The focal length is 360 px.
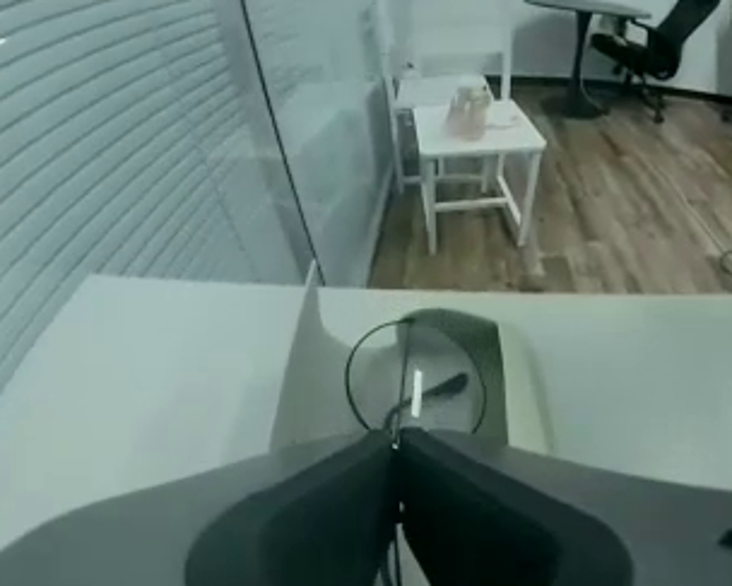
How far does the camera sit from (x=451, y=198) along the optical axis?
60.43 inches

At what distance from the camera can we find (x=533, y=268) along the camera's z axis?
1199 mm

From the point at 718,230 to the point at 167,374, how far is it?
1.96m

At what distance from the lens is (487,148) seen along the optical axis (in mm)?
980

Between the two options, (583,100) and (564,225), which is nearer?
(564,225)

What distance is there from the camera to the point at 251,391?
7.06 inches

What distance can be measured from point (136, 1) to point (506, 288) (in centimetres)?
118.0

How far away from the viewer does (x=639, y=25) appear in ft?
5.40

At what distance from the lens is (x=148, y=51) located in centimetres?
32.2

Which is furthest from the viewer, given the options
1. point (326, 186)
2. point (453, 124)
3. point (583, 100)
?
point (583, 100)

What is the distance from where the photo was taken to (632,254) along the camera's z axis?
1170 mm

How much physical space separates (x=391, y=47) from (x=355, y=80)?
0.32 meters

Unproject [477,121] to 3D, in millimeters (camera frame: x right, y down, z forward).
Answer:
(332, -513, 981)

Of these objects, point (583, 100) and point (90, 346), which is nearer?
point (90, 346)

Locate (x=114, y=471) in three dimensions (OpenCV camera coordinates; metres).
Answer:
(-0.127, 0.091, 0.157)

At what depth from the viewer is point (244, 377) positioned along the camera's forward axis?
186mm

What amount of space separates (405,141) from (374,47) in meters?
0.45

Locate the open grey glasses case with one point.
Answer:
[465, 346]
